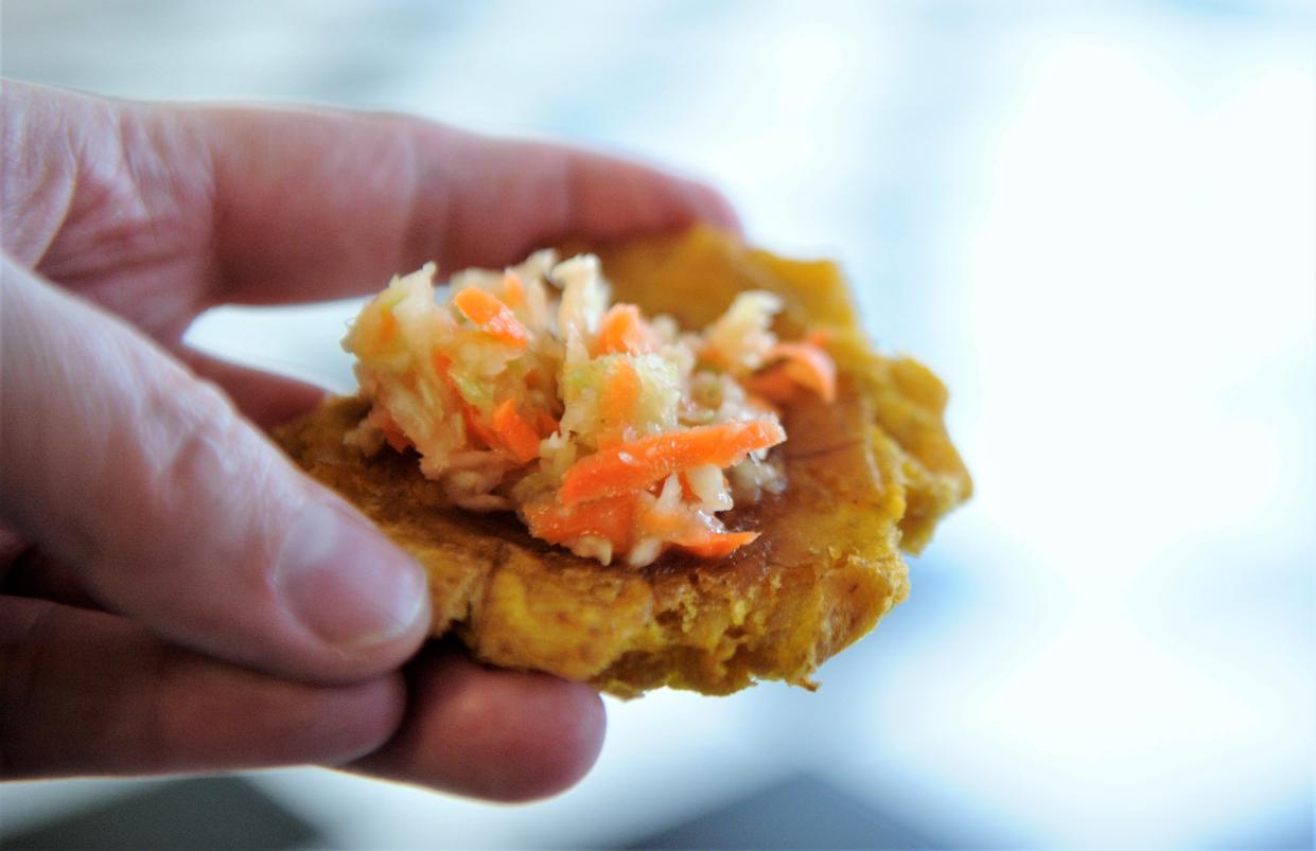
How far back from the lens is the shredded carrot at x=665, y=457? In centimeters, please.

about 17.4 cm

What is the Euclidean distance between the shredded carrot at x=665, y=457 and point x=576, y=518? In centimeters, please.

about 1.1 cm

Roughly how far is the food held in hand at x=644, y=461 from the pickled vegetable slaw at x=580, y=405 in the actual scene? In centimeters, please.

about 0.9 cm

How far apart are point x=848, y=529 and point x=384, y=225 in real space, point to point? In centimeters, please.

about 9.1 cm

